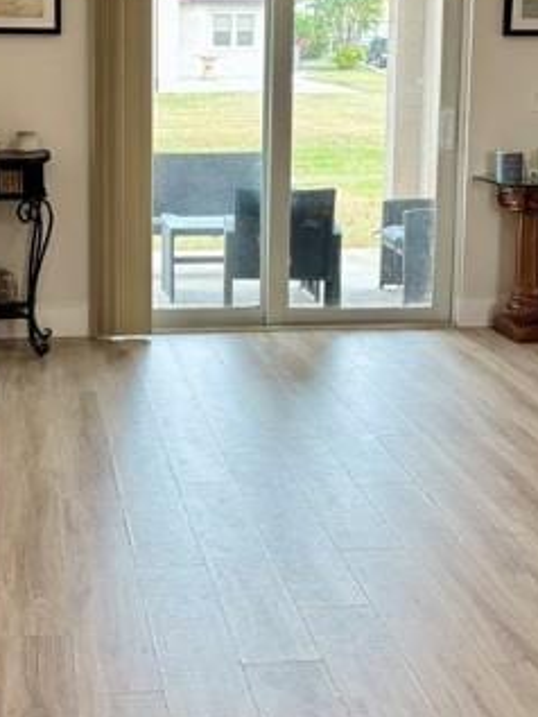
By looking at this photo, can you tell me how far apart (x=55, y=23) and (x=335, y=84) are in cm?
142

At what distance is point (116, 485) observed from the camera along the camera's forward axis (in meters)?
4.00

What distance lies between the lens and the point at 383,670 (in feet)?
9.71

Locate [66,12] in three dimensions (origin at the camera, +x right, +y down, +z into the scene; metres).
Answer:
(-0.95, -1.62, 5.35)

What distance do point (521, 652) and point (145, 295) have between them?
122 inches

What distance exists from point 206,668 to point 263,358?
106 inches

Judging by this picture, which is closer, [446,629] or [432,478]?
[446,629]

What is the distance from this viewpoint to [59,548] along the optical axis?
11.5 feet

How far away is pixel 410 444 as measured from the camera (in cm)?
447

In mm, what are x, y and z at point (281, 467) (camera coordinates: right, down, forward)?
(39, 367, 4223)

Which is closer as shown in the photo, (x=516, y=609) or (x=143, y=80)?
(x=516, y=609)

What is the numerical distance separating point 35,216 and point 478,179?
7.29ft

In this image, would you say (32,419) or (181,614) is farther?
(32,419)

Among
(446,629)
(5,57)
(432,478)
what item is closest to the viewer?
(446,629)

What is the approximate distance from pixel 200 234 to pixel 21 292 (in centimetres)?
93

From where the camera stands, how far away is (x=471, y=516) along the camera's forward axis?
12.6ft

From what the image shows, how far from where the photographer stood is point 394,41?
5.77 metres

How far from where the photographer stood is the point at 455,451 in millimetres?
4414

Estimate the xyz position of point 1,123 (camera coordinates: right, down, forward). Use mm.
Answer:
(-1269, -1108, 5431)

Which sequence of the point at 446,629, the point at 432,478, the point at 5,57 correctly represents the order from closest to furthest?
the point at 446,629, the point at 432,478, the point at 5,57

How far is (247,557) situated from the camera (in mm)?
3516

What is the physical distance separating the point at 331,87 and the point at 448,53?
627 millimetres

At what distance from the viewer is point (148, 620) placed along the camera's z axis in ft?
10.3
